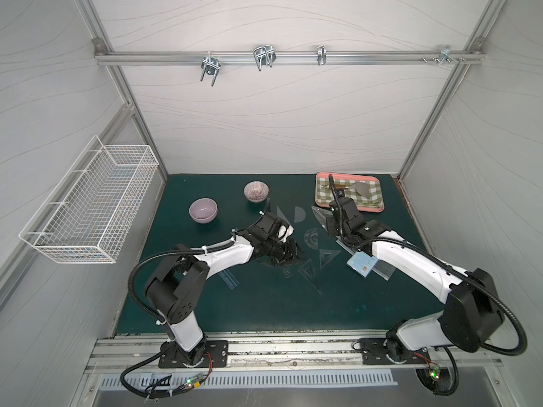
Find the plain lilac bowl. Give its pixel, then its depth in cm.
(202, 210), 107.3 cm
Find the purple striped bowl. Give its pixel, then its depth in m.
(256, 191), 1.155 m
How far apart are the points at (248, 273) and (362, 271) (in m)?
0.424
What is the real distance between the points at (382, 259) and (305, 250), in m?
0.434
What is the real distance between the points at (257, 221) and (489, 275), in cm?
53.4
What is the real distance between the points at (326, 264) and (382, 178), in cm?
56.4
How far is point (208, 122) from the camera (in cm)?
104.6
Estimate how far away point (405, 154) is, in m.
1.186
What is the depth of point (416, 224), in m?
1.096
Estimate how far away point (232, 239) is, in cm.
60.3
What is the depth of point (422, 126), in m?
1.063
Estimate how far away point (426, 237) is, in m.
1.078
